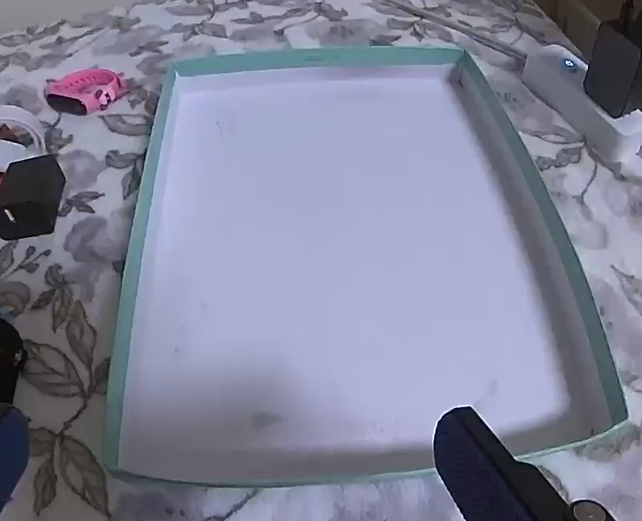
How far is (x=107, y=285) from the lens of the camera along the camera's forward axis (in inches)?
10.04

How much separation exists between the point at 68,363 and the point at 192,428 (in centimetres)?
7.8

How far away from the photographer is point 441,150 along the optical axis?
319 mm

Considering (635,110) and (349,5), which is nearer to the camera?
(635,110)

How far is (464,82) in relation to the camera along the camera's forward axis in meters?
0.361

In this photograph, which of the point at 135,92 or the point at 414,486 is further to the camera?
the point at 135,92

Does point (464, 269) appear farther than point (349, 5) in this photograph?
No

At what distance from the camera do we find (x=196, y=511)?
188 millimetres

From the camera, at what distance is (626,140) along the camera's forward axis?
31.2 cm

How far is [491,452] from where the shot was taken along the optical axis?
0.089 metres

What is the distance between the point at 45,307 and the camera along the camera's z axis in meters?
0.245

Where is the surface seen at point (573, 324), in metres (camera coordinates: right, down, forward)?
(0.136, 0.033, 0.235)

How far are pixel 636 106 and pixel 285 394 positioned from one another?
1.090ft

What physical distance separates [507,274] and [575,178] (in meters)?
0.114

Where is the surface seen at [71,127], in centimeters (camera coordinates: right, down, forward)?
(-19.4, -10.7, 34.1)

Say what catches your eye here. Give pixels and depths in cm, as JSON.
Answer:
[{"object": "white power strip", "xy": [589, 95], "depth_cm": 32.7}, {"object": "shallow teal tray", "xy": [570, 262], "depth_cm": 24.1}]

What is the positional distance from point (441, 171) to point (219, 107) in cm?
16.5

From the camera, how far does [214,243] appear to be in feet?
0.887
